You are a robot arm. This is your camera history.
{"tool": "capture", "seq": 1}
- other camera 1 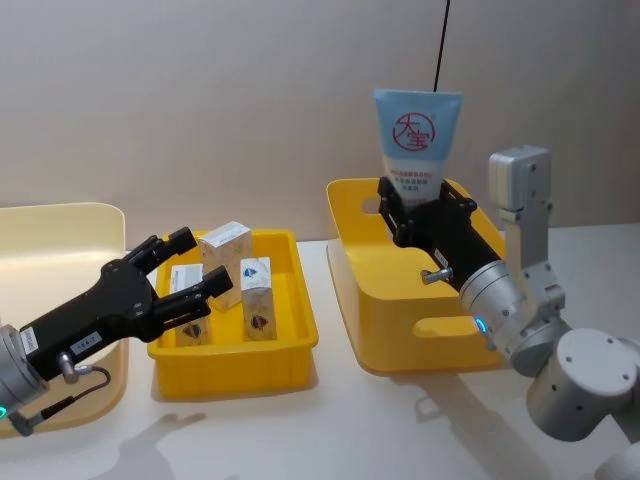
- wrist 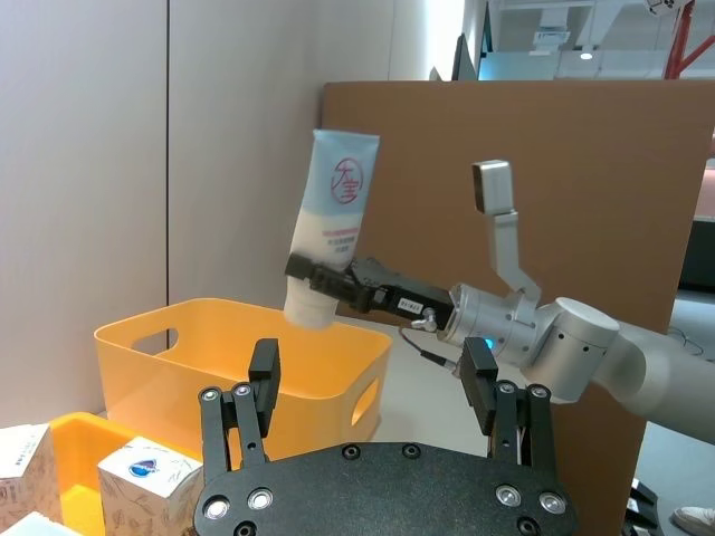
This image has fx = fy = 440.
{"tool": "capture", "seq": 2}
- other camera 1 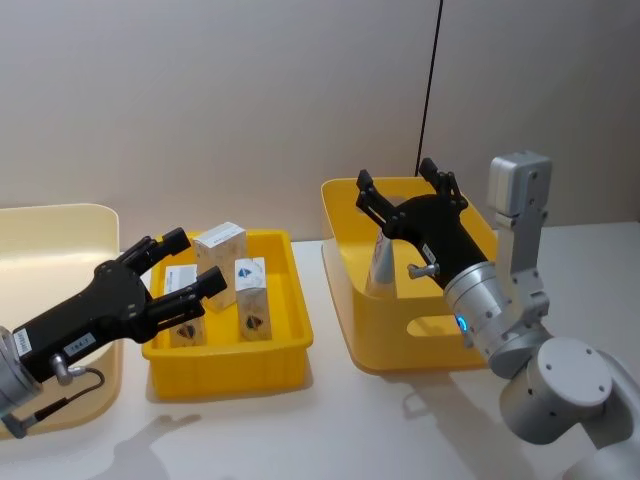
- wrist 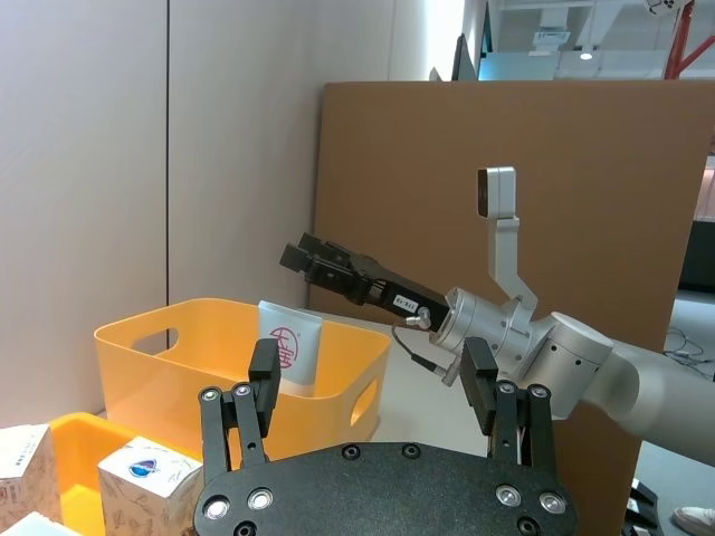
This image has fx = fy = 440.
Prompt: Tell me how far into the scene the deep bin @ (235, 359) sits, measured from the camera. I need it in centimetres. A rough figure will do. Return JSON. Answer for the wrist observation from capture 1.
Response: {"answer_cm": 63}

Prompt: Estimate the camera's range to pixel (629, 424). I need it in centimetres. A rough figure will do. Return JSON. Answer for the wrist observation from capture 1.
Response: {"answer_cm": 82}

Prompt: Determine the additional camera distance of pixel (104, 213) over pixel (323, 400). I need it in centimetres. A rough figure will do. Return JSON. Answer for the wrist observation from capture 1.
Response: {"answer_cm": 12}

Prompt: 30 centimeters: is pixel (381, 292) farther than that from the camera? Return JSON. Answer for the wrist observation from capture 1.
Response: {"answer": true}

